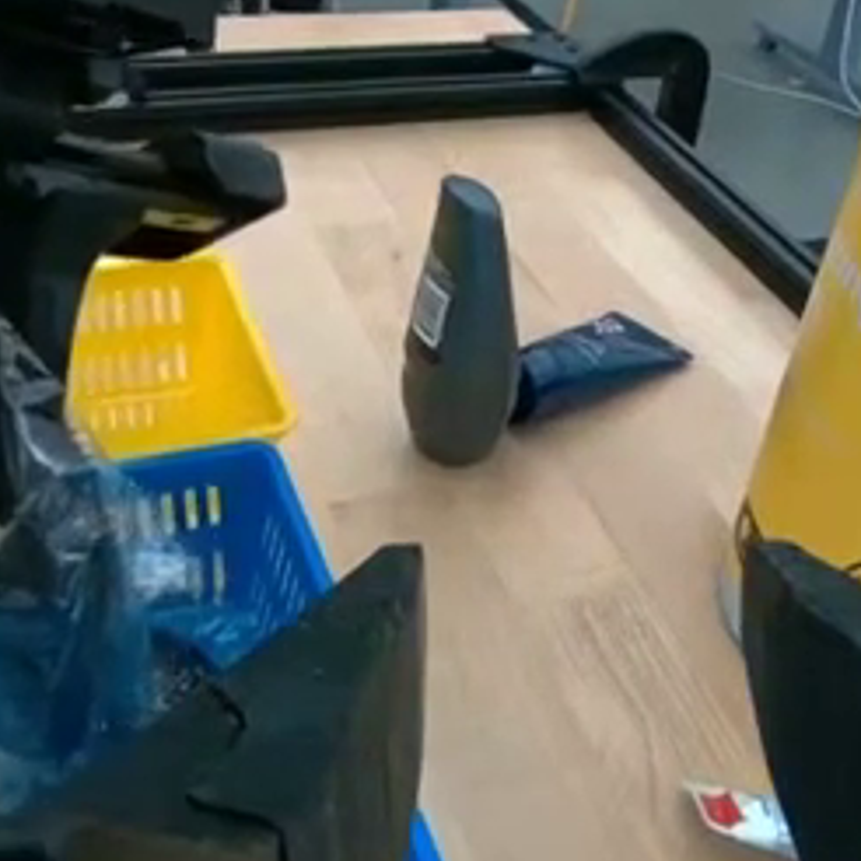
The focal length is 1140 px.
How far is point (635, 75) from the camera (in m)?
0.724
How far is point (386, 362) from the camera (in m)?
0.486
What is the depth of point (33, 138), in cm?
26.8
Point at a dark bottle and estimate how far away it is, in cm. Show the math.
Pixel: (460, 337)
Endpoints: (411, 320), (512, 320)
Apparent size = 512 - 411 = 101 px
Physical size ≈ 3.6 cm
Depth = focal length · physical size / apparent size = 1140 · 3.6 / 101 = 40.6 cm
